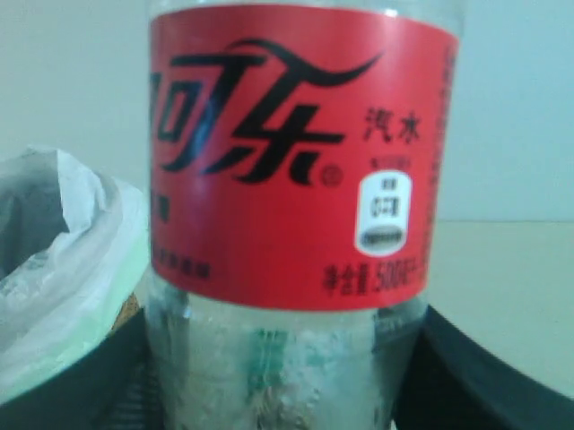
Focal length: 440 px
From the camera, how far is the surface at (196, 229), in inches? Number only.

2.8

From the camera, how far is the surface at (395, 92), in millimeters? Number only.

67

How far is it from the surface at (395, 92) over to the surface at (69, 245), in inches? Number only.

10.6

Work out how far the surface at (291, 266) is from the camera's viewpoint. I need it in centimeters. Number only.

6.8

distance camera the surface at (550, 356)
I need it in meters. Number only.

0.402

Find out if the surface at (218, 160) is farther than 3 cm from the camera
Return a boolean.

true

